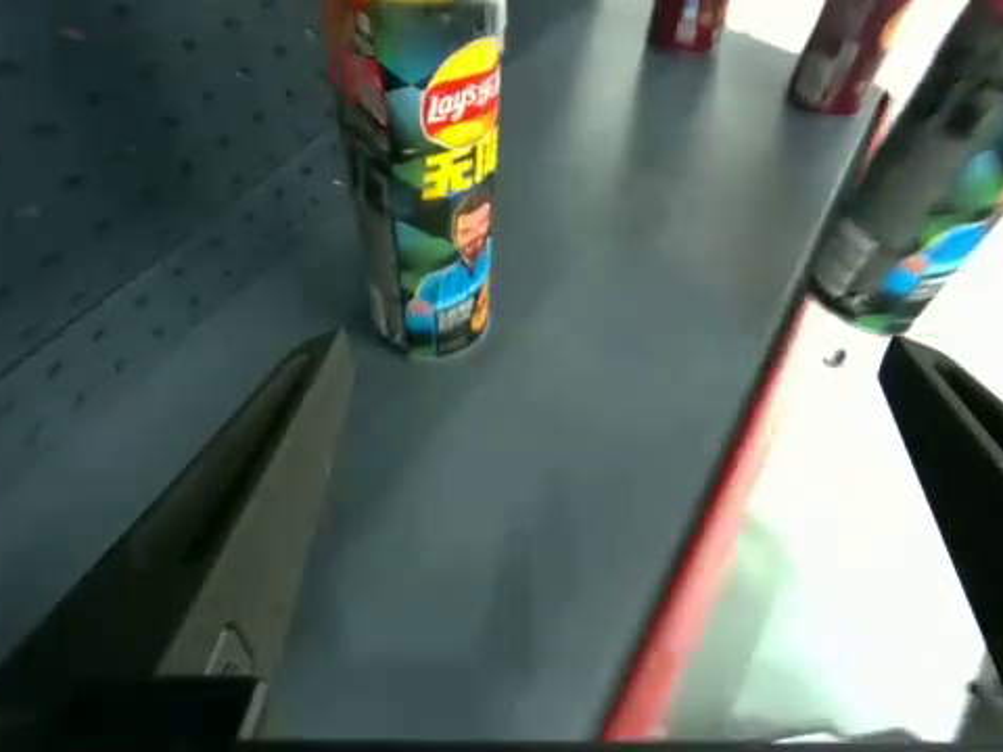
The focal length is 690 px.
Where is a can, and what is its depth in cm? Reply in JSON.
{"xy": [414, 49], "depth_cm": 22.7}
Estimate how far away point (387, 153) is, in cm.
26.5
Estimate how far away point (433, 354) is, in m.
0.377
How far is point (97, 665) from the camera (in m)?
0.069
